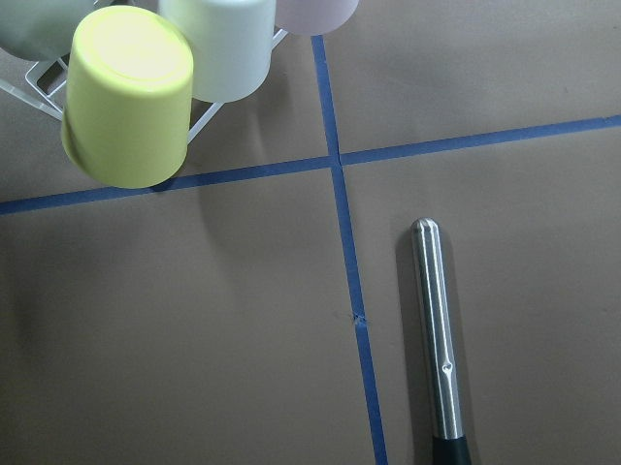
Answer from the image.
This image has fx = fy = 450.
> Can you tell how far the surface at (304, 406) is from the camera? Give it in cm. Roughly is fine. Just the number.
37
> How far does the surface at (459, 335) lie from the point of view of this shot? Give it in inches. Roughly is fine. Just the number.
15
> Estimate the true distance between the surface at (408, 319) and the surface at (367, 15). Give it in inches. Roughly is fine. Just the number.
10
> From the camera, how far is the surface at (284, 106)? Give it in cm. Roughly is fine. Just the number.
38
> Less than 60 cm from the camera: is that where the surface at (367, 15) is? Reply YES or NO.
YES
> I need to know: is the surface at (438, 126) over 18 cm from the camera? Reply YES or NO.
YES
